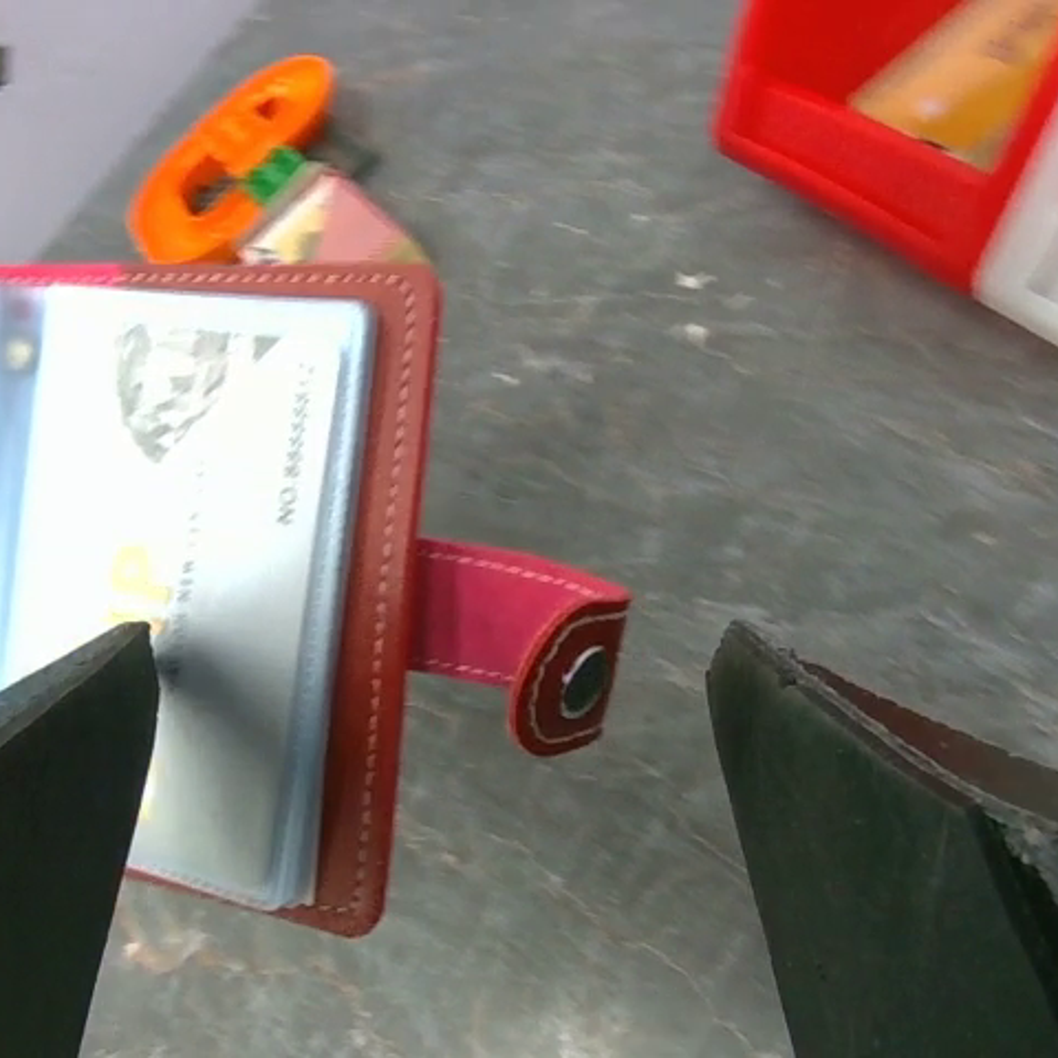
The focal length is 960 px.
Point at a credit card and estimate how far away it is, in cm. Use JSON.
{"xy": [203, 391], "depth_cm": 15.0}
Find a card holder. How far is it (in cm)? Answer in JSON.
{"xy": [463, 611], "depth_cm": 14.1}
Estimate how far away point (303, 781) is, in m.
0.14
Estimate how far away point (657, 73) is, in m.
0.41
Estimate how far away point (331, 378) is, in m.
0.14
